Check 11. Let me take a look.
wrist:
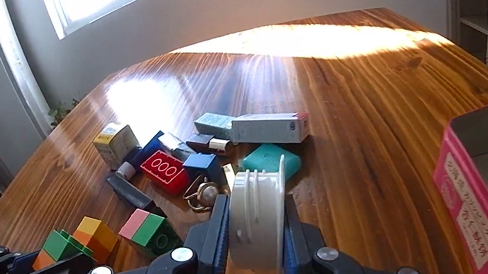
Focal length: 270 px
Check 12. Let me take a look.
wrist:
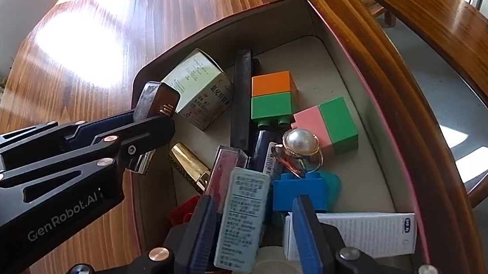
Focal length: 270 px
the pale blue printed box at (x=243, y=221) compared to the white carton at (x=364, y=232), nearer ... white carton
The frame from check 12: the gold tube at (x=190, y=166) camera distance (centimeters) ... 21.6
